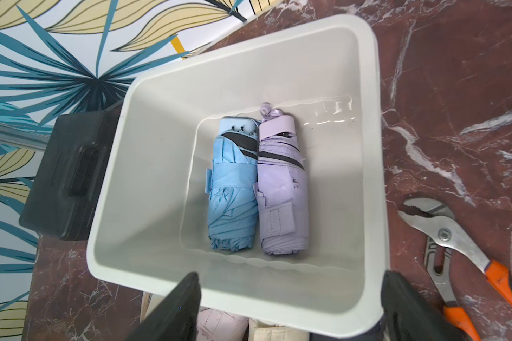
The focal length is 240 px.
Query: Whats the length of the lilac folded umbrella at [282, 190]
Report lengths in meters.
Result: Roughly 0.169 meters
Query: Can you estimate how wide the lilac folded umbrella at [282, 190] actually is in meters?
Result: Roughly 0.064 meters
Query: Find the depth of the light-blue folded umbrella at [232, 193]. Report lengths in meters.
Result: Roughly 0.304 meters
Query: Say the depth of the off-white rectangular plastic storage box. Report lengths in meters.
Result: Roughly 0.228 meters
